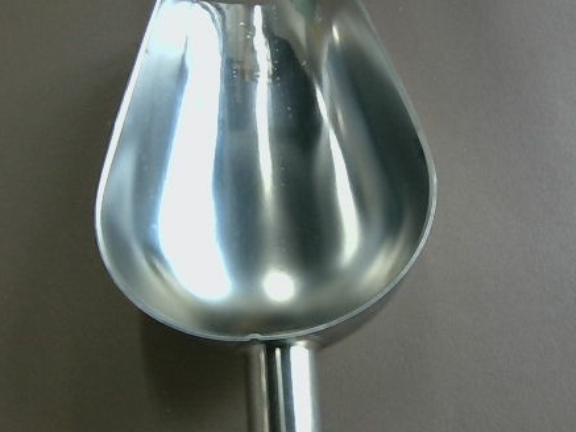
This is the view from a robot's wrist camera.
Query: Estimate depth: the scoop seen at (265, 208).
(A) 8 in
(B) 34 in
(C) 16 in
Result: (A) 8 in
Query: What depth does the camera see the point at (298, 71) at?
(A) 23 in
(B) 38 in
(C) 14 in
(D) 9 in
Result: (D) 9 in
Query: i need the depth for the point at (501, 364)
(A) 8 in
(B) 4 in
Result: (A) 8 in
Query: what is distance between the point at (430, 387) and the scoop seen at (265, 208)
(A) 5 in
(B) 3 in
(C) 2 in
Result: (B) 3 in
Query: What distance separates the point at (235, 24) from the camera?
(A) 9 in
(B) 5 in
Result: (A) 9 in
